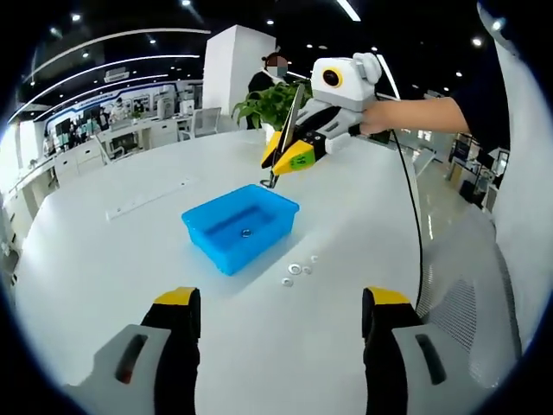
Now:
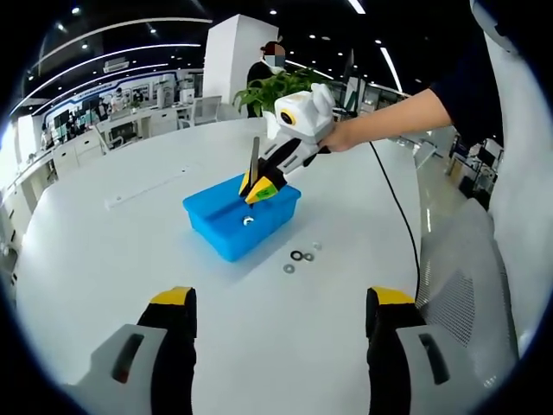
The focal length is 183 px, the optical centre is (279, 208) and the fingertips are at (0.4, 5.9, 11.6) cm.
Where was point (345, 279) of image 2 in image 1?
[344, 290]
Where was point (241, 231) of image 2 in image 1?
[240, 244]
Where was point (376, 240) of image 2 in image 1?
[377, 250]
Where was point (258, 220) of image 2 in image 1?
[257, 233]
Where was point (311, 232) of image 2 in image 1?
[310, 244]
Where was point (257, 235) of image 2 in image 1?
[255, 248]
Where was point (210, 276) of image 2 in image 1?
[209, 287]
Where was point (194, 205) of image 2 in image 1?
[193, 219]
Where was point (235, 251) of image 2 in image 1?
[233, 264]
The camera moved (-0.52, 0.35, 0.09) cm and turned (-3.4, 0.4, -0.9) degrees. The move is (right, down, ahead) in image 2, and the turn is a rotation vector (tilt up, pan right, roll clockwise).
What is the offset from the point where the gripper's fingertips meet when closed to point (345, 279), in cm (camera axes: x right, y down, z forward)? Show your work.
Same point in image 1: (344, 290)
Lens distortion: too large to triangulate
Depth by eye ≈ 23.6 cm
Right of the camera ≈ 9.3 cm
Down from the camera ≈ 10.2 cm
From the fingertips = (right, down, depth) − fingertips = (9.3, 10.2, 23.6) − (0.4, 5.9, 11.6) = (8.9, 4.3, 12.0) cm
Between the fingers? no
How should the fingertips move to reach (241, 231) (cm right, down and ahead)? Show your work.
Same point in image 1: (240, 244)
Lens distortion: small
Corrected for the turn = (240, 244) rotated by (3.4, -0.4, 0.9) degrees = (239, 232)
Shift in x = 239 − 241 = -2 px, too small to triangulate
Depth by eye ≈ 22.4 cm
Right of the camera = (x − centre x) × depth ÷ focal length = (241 − 279) × 22.4 ÷ 183 = -4.7 cm
Down from the camera = (y − centre y) × depth ÷ focal length = (231 − 208) × 22.4 ÷ 183 = 2.8 cm
From the fingertips = (right, down, depth) − fingertips = (-4.7, 2.8, 22.4) − (0.4, 5.9, 11.6) = (-5.1, -3.1, 10.8) cm
Between the fingers? no
